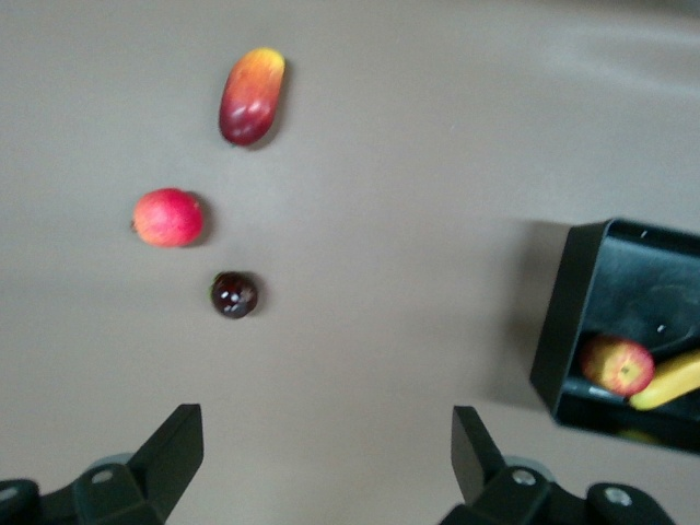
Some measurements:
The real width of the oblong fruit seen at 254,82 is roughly 6.2 centimeters.
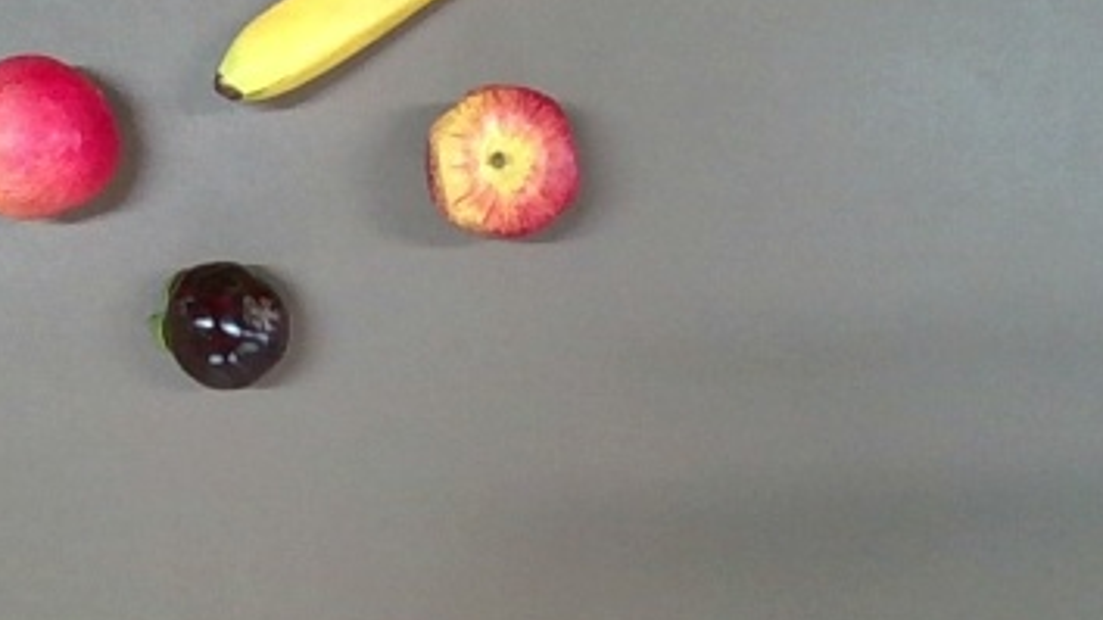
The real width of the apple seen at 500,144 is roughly 6.7 centimeters.
